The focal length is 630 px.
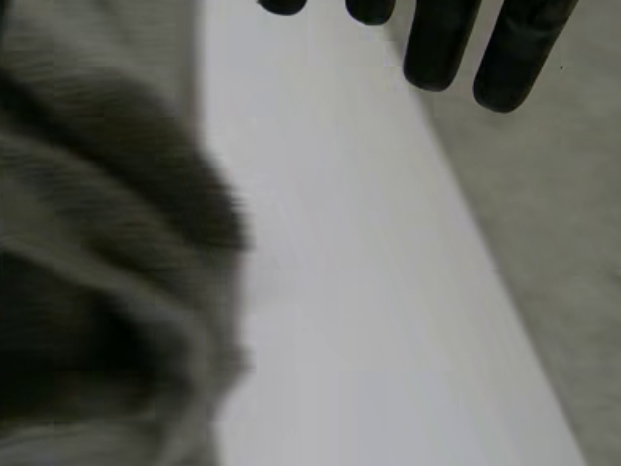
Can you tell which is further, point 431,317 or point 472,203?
point 472,203

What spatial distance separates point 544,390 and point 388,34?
0.42 m

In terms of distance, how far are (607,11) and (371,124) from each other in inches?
10.12

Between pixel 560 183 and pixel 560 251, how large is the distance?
71mm

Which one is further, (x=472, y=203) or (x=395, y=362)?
(x=472, y=203)

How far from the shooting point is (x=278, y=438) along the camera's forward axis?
307 mm

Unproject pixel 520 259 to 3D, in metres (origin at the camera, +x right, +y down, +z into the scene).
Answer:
(0.224, 0.028, 0.695)

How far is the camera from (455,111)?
71.0 centimetres

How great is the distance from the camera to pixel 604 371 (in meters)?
0.67

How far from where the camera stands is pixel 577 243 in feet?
2.19

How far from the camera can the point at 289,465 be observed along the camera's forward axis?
0.30m

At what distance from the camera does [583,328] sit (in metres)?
0.67

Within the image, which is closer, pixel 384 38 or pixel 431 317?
pixel 431 317

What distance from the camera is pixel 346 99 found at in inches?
22.41

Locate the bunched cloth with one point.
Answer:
(92, 338)

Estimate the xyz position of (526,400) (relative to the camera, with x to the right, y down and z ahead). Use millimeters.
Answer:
(205, 160, 616)

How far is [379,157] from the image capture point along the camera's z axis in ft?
1.88

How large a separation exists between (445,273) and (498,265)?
15.3 centimetres
